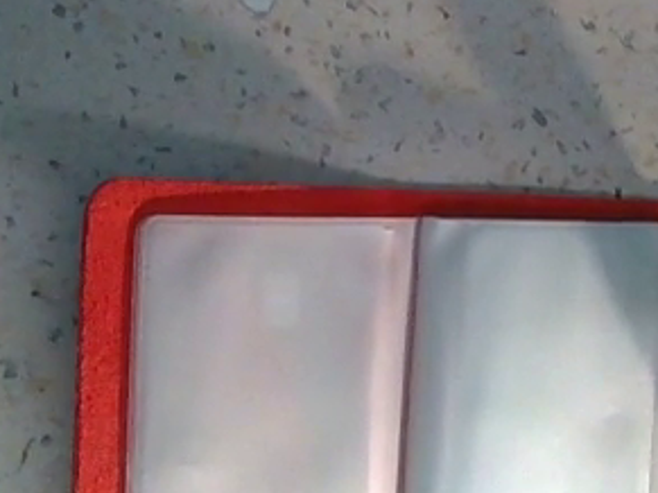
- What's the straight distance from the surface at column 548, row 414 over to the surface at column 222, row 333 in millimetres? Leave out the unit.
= 81
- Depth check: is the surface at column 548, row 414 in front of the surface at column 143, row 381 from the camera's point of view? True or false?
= false
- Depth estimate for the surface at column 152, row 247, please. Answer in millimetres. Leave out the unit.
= 167
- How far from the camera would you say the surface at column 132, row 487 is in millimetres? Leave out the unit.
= 168
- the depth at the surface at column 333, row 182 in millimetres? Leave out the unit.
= 193
